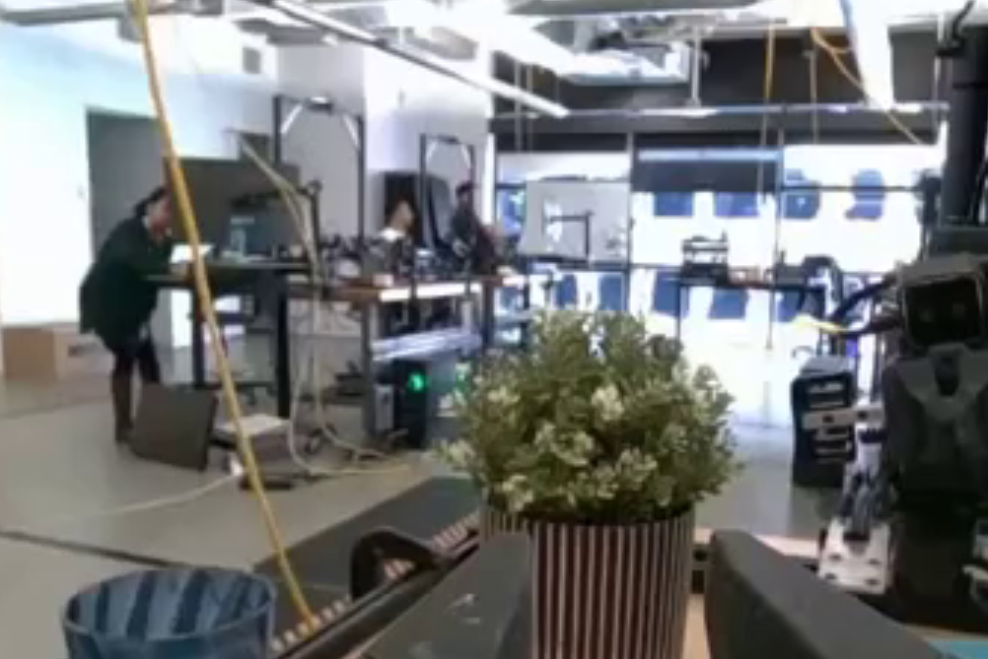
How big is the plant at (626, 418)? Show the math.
Real size: about 15.7 cm
Edges: (462, 418), (726, 418)
Size in the image = 726 - 462 = 264 px
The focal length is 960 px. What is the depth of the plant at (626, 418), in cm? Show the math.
Depth = focal length * real size / size in the image = 960 * 15.7 / 264 = 57.1 cm
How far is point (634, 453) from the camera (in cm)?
53.8
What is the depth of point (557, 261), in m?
4.943
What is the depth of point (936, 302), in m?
0.574
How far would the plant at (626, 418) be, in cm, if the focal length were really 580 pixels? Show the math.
Depth = focal length * real size / size in the image = 580 * 15.7 / 264 = 34.5 cm
